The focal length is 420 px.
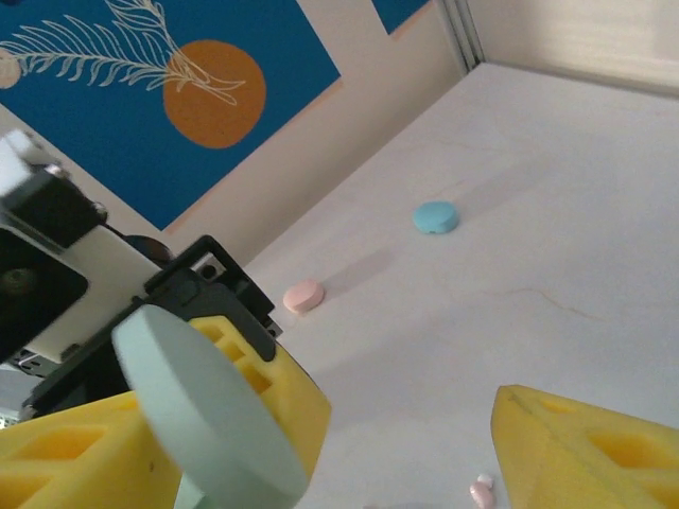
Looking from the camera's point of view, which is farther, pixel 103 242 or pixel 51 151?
pixel 51 151

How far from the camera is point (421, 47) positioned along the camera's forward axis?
2.483 feet

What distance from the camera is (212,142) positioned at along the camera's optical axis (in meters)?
0.69

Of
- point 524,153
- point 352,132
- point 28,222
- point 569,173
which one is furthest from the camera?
point 352,132

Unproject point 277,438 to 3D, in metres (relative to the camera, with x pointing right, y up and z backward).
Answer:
(-0.014, -0.043, -0.098)

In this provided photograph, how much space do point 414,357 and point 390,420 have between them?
7.3cm

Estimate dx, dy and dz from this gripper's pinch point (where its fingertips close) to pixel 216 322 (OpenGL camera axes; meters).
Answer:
(-0.041, 0.011, -0.044)

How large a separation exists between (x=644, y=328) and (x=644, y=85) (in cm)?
35.5

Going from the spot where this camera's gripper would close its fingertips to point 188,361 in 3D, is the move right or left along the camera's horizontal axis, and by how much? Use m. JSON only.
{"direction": "left", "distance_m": 0.030}

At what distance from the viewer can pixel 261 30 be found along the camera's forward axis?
63.4 centimetres

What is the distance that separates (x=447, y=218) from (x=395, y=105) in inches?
13.74

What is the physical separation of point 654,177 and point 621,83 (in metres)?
0.19

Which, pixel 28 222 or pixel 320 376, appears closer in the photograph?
pixel 28 222

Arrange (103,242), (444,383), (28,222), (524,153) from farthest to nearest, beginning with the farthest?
(524,153), (444,383), (103,242), (28,222)

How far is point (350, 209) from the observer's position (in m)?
0.70

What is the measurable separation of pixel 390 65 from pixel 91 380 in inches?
29.12

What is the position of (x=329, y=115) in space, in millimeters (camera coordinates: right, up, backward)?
(-14, 251, -747)

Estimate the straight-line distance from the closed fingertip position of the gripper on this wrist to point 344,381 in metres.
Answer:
0.42

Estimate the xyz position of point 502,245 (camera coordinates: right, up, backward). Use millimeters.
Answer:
(198, 11, -501)

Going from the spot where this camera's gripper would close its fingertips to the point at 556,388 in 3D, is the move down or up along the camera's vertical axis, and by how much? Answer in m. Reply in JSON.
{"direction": "down", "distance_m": 0.089}

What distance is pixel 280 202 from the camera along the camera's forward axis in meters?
0.79

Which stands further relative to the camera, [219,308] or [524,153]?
[524,153]

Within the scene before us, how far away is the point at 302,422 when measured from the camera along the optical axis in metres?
0.12

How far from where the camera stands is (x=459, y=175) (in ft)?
2.01

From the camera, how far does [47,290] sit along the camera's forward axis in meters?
0.12

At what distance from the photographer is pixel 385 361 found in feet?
1.60
